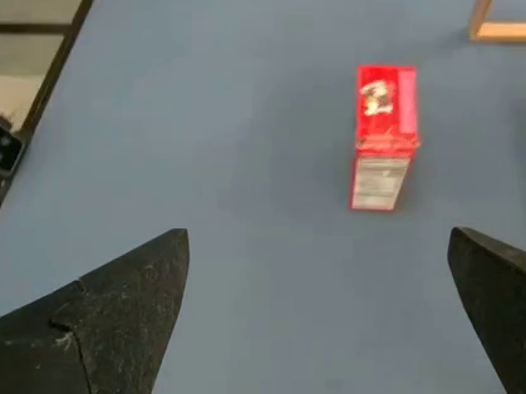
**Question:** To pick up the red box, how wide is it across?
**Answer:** 4.3 cm

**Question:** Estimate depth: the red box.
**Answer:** 27.2 cm

